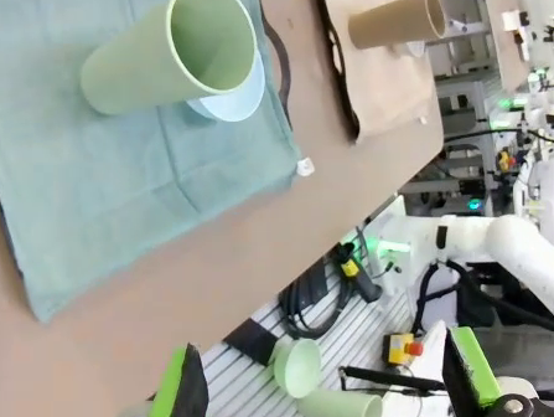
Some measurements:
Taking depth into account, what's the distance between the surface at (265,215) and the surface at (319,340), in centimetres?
about 45.2 centimeters
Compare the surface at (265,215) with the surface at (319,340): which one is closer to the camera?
the surface at (265,215)
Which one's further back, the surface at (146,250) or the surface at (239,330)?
the surface at (239,330)
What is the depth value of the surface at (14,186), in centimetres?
about 33.9 centimeters
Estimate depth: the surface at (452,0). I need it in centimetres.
about 362.4 centimeters
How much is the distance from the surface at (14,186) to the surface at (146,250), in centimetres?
about 14.1 centimeters
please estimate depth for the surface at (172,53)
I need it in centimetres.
about 27.9 centimeters
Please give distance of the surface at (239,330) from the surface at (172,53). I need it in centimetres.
about 55.4 centimeters
